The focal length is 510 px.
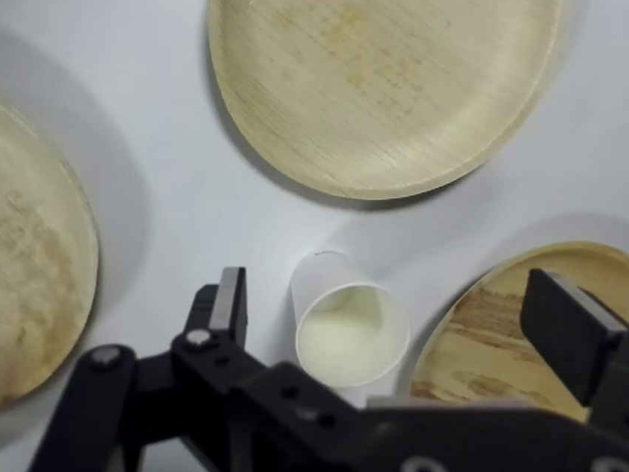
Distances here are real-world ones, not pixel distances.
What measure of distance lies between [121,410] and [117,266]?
1.020 feet

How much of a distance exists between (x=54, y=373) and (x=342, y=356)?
230mm

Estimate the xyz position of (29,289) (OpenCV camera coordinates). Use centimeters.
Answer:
(-21.1, 4.0, 36.5)

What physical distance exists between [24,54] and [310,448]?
340mm

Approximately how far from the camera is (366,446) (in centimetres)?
7.8

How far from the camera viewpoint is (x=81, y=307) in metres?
0.350

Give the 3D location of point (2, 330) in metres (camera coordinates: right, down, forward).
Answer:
(-0.235, 0.072, 0.371)

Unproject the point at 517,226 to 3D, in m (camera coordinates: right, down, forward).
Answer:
(0.171, -0.008, 0.442)

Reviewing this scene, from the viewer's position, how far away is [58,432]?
83 millimetres

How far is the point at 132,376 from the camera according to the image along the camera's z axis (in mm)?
102

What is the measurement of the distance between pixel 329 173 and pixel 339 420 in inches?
11.90

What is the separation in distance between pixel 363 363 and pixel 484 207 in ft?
0.540

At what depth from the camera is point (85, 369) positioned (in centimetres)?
10.2

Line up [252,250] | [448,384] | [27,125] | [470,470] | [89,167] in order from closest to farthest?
[470,470], [27,125], [89,167], [252,250], [448,384]

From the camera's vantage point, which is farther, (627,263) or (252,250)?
(627,263)

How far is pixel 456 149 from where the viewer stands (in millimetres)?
386

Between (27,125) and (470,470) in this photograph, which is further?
(27,125)

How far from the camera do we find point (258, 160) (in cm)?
37.5

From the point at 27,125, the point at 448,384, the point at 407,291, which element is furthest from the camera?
the point at 448,384

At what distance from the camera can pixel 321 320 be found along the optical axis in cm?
43.2

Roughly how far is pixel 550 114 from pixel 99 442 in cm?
41.9

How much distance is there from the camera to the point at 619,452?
0.077 meters

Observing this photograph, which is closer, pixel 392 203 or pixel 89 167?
pixel 89 167
